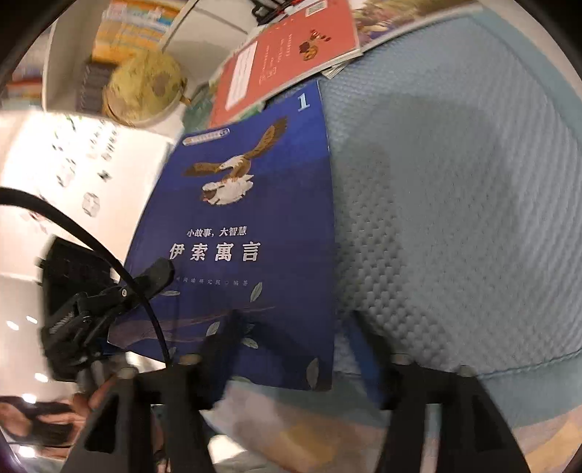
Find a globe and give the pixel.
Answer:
[144, 86]

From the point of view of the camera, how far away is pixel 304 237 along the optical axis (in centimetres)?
13.5

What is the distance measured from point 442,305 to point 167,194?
0.761 ft

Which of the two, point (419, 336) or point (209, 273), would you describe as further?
point (209, 273)

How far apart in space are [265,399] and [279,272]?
4.51 inches

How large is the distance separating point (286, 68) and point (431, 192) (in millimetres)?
181

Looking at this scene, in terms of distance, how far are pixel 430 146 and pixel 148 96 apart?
0.520 m

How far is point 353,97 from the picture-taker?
0.136 metres

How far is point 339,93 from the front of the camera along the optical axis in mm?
146

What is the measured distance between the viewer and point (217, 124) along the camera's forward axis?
0.260 m

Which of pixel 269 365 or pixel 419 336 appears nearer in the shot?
pixel 419 336

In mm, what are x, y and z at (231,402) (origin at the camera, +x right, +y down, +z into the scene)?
(-63, 169, 180)

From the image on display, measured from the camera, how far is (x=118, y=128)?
141.7 cm

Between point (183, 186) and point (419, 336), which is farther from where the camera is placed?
point (183, 186)

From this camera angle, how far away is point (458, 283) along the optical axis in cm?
8.2

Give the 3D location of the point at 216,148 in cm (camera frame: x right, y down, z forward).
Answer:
(-7.4, -9.0, 20.8)

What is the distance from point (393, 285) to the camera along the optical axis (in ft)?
0.345

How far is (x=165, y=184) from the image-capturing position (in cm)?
20.1
